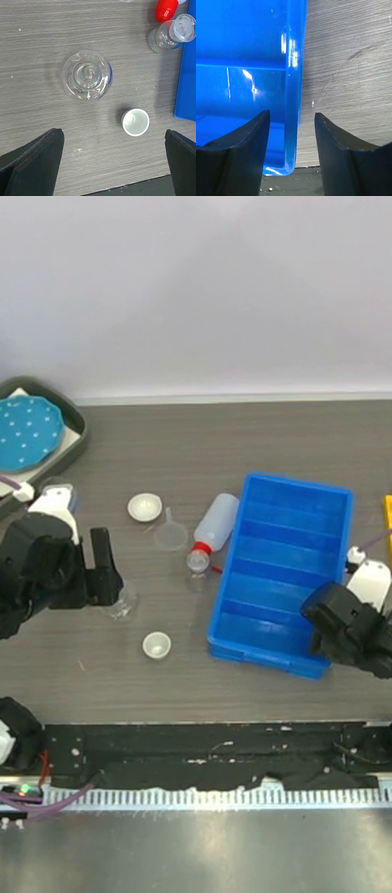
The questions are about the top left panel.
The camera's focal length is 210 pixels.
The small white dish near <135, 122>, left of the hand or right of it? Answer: right
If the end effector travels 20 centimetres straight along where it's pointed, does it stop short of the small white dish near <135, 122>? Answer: nope
